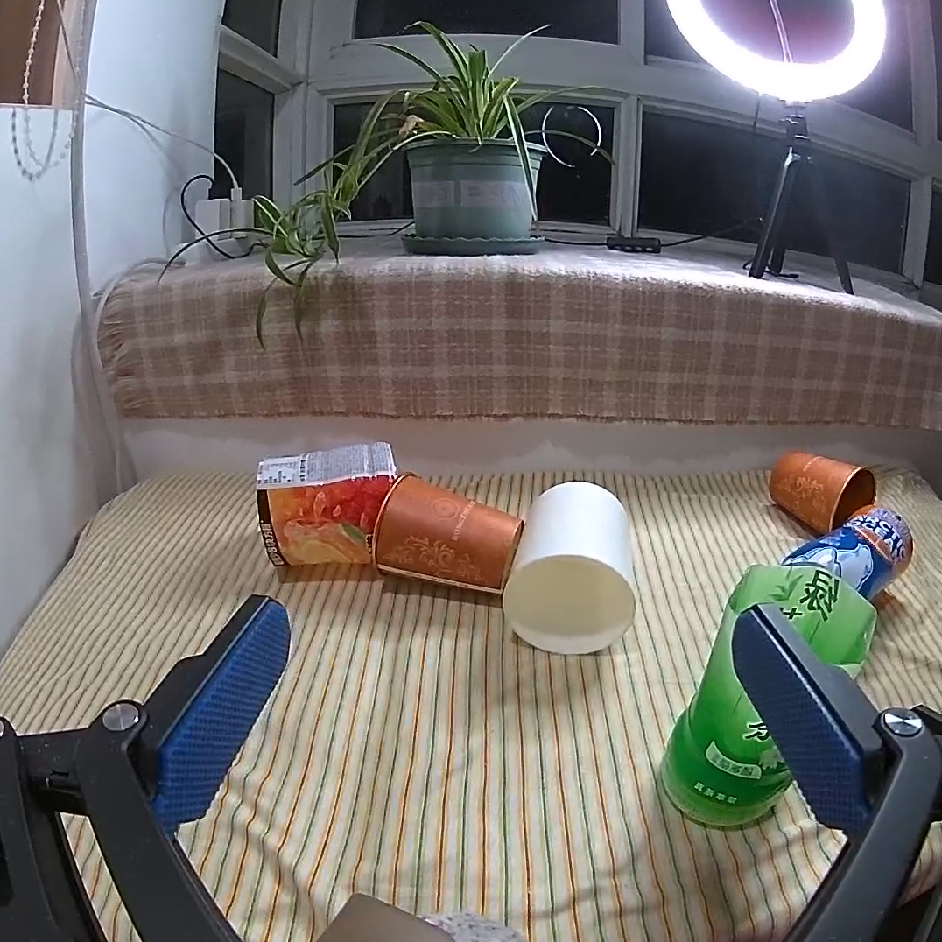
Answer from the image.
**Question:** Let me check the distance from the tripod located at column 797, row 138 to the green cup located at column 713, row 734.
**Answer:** They're about 0.578m apart.

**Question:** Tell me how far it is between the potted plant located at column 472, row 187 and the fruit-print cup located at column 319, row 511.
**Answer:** Best guess: 0.342m.

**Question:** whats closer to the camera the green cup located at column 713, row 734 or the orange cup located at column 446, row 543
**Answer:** the green cup

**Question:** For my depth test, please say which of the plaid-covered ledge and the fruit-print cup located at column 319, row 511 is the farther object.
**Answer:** The plaid-covered ledge is further.

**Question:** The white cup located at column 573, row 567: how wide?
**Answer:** roughly 0.068m

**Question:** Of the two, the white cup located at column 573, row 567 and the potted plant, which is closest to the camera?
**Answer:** The white cup is the nearer one.

